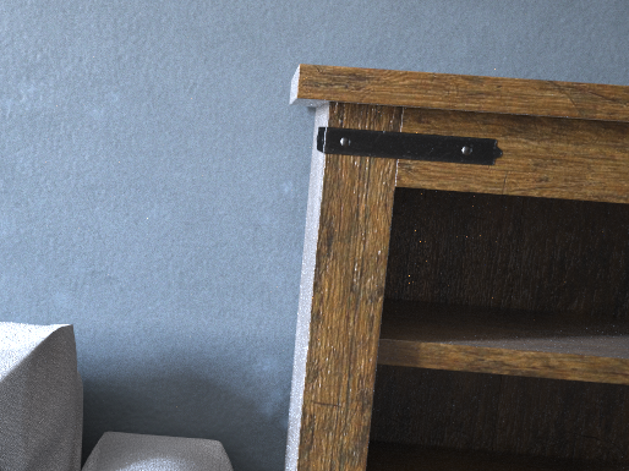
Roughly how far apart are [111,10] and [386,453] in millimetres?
811

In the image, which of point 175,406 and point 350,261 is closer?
point 350,261

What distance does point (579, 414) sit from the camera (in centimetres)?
175

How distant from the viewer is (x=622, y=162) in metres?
1.33

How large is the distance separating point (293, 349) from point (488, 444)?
0.35 metres

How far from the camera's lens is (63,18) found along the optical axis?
1.70 m

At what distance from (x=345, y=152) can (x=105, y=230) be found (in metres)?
0.57

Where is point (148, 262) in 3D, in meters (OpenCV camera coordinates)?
(-0.27, 0.04, 1.75)

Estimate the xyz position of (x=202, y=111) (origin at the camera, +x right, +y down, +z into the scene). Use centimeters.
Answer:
(-18, -19, 172)

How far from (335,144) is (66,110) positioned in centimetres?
59

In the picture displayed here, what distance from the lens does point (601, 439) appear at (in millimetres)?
1759

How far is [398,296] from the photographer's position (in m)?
1.72

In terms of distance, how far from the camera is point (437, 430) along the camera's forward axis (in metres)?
1.75

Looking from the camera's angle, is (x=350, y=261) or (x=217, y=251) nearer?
(x=350, y=261)

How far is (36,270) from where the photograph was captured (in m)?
1.74

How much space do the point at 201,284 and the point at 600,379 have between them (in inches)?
25.8

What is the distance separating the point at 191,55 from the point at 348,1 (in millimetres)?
254

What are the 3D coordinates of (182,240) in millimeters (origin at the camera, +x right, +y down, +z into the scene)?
(-212, 7, 1744)

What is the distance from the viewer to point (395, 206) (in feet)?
5.60

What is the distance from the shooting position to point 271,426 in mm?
1781

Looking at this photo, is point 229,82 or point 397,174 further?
point 229,82
